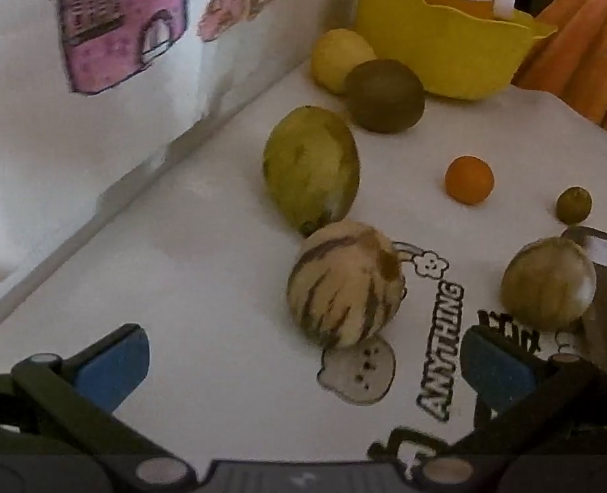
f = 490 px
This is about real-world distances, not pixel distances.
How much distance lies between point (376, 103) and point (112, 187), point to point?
approximately 202 mm
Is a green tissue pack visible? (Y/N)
N
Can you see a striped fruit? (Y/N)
Y
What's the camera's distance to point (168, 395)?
approximately 167 mm
